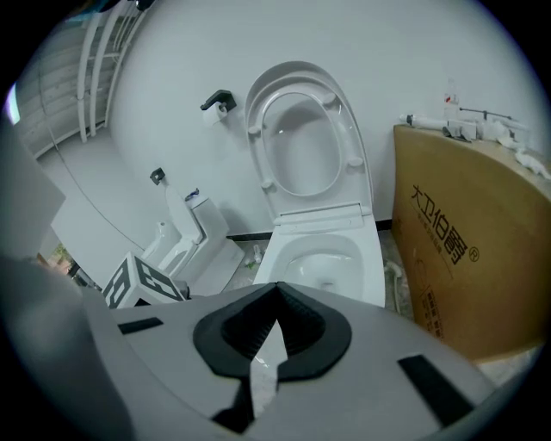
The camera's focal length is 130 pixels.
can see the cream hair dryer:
no
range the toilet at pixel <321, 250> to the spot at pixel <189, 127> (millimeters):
1167
